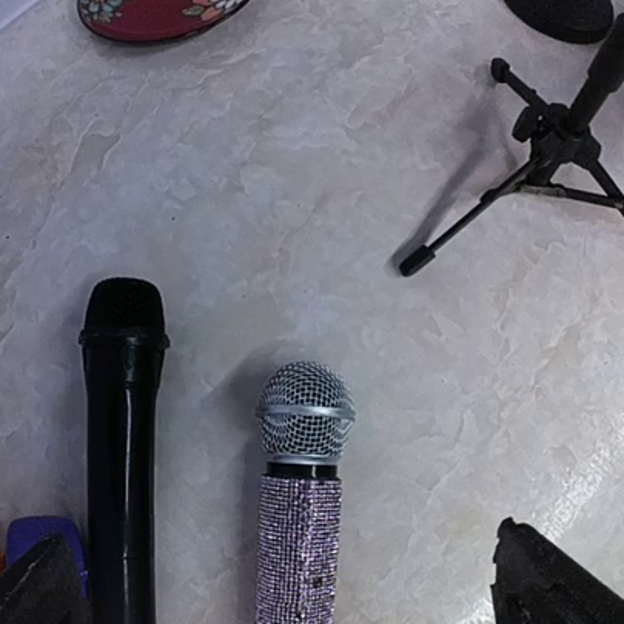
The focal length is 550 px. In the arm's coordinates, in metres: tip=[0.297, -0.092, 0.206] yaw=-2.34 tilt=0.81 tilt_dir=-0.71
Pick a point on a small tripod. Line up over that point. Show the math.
Small tripod: pixel (561, 139)
Spot straight below the gripper: (308, 517)
Gap right in the picture ≈ 0.152 m
Gap up in the picture ≈ 0.187 m
Picture right, in the arm's axes = (cos(yaw), sin(yaw)) = (cos(-2.34), sin(-2.34)) = (-0.696, -0.718)
Picture up, in the arm's axes = (-sin(yaw), cos(yaw)) = (0.718, -0.696)
Move = gap right × picture right + gap up × picture up = 0.152 × (-0.696, -0.718) + 0.187 × (0.718, -0.696) = (0.028, -0.239) m
New position = tip + move = (0.297, -0.092) + (0.028, -0.239) = (0.325, -0.331) m
Length of the move = √(0.028² + (-0.239)²) = 0.241 m
Lined up to begin with (within 0.02 m)? 0.241 ≥ 0.02, so no
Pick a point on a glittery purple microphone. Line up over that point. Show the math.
Glittery purple microphone: pixel (304, 412)
Spot straight below the gripper: (308, 517)
Gap right in the picture ≈ -0.001 m
Gap up in the picture ≈ 0.050 m
Picture right, in the arm's axes = (cos(yaw), sin(yaw)) = (cos(-2.34), sin(-2.34)) = (-0.696, -0.718)
Picture up, in the arm's axes = (-sin(yaw), cos(yaw)) = (0.718, -0.696)
Move = gap right × picture right + gap up × picture up = -0.001 × (-0.696, -0.718) + 0.050 × (0.718, -0.696) = (0.037, -0.034) m
New position = tip + move = (0.297, -0.092) + (0.037, -0.034) = (0.334, -0.126) m
Length of the move = √(0.037² + (-0.034)²) = 0.050 m
Lined up to begin with (within 0.02 m)? 0.050 ≥ 0.02, so no
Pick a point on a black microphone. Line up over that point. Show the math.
Black microphone: pixel (122, 338)
Spot straight below the gripper: (308, 517)
Gap right in the picture ≈ -0.092 m
Gap up in the picture ≈ 0.089 m
Picture right, in the arm's axes = (cos(yaw), sin(yaw)) = (cos(-2.34), sin(-2.34)) = (-0.696, -0.718)
Picture up, in the arm's axes = (-sin(yaw), cos(yaw)) = (0.718, -0.696)
Move = gap right × picture right + gap up × picture up = -0.092 × (-0.696, -0.718) + 0.089 × (0.718, -0.696) = (0.128, 0.004) m
New position = tip + move = (0.297, -0.092) + (0.128, 0.004) = (0.425, -0.088) m
Length of the move = √(0.128² + 0.004²) = 0.128 m
Lined up to begin with (within 0.02 m)? 0.128 ≥ 0.02, so no
